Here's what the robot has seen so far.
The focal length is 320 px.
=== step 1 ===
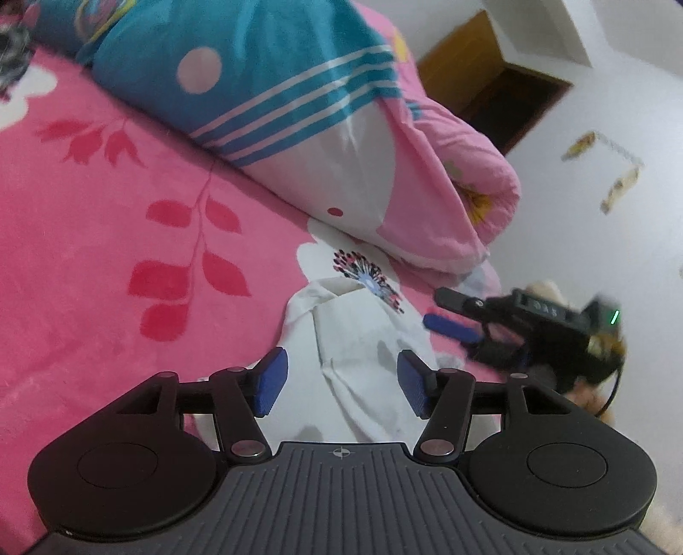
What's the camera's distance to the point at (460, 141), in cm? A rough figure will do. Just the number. 52
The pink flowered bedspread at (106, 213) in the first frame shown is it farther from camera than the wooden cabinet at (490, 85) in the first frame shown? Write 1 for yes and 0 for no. 0
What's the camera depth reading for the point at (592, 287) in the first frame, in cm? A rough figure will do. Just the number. 120
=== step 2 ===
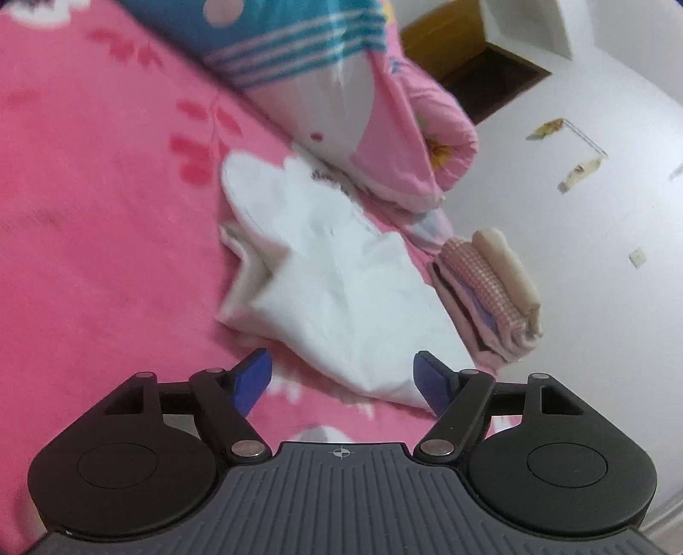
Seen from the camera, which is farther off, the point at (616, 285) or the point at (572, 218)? point at (572, 218)
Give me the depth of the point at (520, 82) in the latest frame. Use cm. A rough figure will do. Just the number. 180
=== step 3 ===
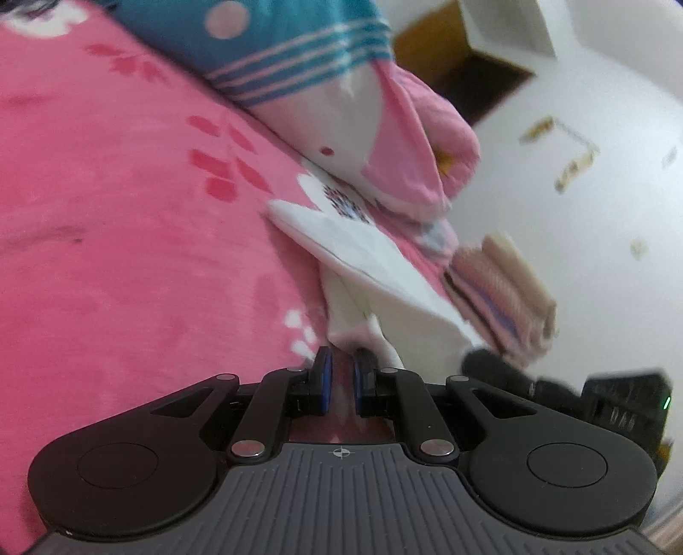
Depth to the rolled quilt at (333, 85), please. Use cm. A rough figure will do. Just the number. 38
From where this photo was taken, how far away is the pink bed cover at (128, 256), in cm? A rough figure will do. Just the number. 11
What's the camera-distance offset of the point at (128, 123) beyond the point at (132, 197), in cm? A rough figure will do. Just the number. 4
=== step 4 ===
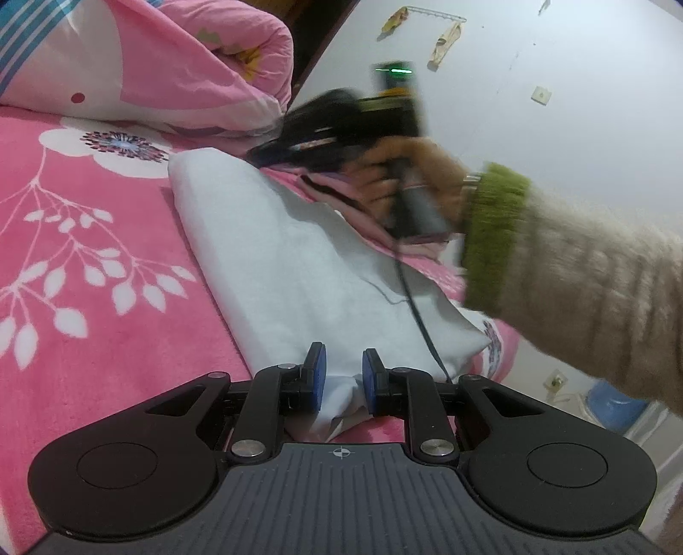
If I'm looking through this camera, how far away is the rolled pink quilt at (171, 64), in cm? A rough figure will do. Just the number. 32
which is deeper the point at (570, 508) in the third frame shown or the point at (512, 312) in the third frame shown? point at (512, 312) in the third frame shown
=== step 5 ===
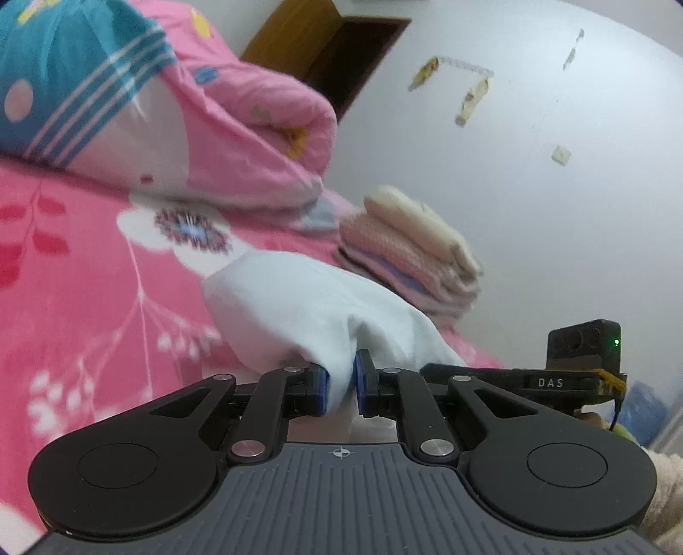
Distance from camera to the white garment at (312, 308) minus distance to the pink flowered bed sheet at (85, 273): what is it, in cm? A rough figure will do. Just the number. -9
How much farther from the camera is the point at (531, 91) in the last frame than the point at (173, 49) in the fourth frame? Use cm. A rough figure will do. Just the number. 97
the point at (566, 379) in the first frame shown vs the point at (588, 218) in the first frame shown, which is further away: point at (588, 218) in the first frame shown
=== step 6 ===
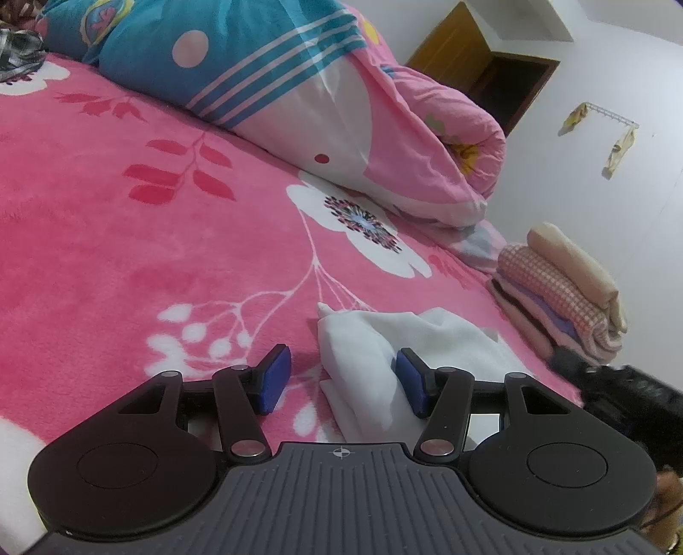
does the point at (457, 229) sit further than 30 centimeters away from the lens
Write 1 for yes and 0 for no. 1
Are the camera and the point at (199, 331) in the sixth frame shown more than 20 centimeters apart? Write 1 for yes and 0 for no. 0
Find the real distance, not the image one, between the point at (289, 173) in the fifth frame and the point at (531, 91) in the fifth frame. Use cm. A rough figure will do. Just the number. 155
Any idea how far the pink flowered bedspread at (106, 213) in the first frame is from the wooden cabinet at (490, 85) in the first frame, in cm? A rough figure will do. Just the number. 291
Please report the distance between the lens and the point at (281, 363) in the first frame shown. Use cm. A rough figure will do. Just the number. 13
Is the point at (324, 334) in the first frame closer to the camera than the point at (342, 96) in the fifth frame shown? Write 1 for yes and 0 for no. 1
